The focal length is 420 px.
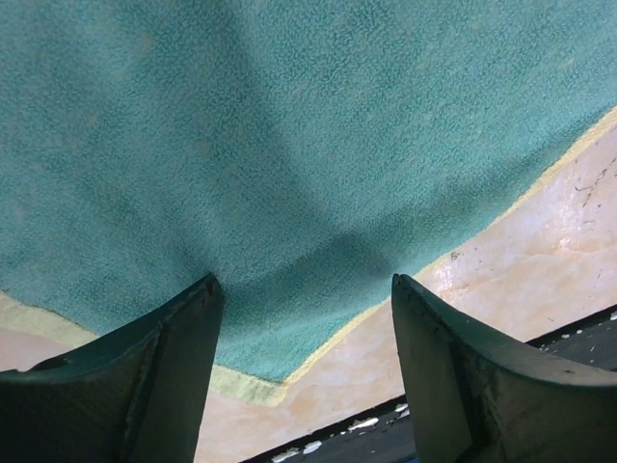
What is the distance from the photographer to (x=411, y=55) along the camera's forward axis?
0.12m

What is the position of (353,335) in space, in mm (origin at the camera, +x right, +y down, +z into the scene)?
(20, 47, 188)

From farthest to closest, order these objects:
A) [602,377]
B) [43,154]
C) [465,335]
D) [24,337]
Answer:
[24,337]
[43,154]
[465,335]
[602,377]

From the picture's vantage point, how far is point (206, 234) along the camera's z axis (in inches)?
5.54

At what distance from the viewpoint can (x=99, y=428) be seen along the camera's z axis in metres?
0.06

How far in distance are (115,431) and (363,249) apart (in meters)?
0.11

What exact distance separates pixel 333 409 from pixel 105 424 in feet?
0.57

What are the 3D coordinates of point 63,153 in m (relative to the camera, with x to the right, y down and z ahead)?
(-0.069, -0.022, 0.115)

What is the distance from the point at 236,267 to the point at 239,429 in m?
0.10

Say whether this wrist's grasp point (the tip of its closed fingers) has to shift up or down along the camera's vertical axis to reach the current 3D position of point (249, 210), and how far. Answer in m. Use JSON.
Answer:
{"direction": "up", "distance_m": 0.026}

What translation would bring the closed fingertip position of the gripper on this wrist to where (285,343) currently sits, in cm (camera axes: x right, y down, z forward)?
(-0.8, 2.9, 3.1)

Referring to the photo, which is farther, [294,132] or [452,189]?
[452,189]

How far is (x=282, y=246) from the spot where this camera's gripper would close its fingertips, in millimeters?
16

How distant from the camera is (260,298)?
0.523ft

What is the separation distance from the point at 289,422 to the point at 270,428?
0.035ft

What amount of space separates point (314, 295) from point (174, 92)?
9.1cm

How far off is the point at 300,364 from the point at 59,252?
110 millimetres

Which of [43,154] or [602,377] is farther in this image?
[43,154]

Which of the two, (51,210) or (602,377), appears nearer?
(602,377)

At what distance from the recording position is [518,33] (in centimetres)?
12.6

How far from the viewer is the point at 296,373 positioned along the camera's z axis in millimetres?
193

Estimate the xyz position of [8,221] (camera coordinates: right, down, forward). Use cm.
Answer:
(-9.0, -0.3, 12.3)

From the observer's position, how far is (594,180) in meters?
0.17

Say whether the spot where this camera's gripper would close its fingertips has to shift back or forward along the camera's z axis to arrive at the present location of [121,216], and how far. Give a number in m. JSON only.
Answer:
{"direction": "back", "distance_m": 0.019}

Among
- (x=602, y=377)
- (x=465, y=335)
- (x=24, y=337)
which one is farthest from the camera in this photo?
(x=24, y=337)

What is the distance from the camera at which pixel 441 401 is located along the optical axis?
9.6 centimetres

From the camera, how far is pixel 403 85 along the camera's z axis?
0.418ft
